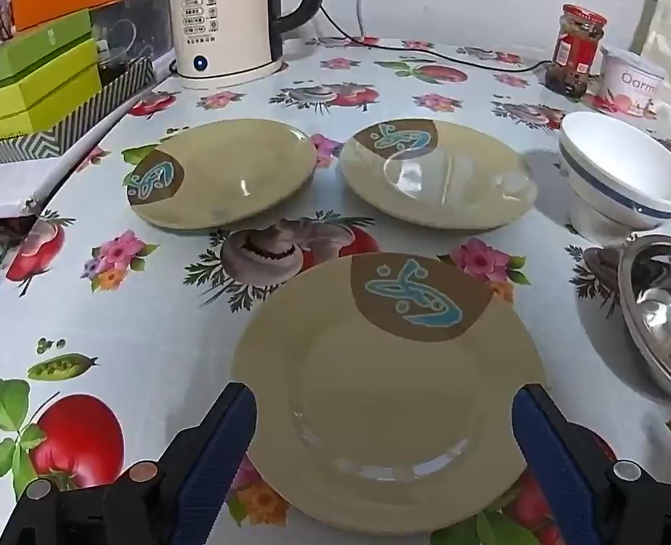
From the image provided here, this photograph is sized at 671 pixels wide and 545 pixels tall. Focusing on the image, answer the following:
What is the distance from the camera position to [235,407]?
10.2cm

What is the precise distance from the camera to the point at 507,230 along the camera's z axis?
0.260 meters

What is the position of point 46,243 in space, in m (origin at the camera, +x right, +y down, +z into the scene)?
(-0.238, -0.025, 0.265)

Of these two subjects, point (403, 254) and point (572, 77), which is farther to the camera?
point (572, 77)

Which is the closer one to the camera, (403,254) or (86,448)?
(86,448)

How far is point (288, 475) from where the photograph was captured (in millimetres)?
149

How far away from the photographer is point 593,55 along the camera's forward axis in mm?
411

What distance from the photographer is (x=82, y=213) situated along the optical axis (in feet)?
0.947

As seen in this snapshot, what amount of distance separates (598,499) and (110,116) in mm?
581

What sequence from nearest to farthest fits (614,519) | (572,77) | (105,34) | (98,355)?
(614,519) → (98,355) → (572,77) → (105,34)

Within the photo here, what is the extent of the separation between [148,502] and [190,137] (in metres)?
0.321

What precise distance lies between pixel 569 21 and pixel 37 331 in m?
0.655

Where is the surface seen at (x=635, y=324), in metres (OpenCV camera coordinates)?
(0.152, 0.026, 0.162)

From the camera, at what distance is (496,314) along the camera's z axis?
0.652ft

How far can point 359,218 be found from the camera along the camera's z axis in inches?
10.57

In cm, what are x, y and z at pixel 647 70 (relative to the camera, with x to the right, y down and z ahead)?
(43.3, -29.8, 38.8)

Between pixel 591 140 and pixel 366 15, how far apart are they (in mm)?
518

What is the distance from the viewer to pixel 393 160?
0.304 meters

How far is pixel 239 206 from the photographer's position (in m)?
0.267

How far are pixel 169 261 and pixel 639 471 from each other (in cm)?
26.0

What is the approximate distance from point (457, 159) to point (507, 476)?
248mm

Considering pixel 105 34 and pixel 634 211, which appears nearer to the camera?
pixel 634 211

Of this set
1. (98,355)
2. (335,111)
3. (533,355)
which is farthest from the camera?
(335,111)
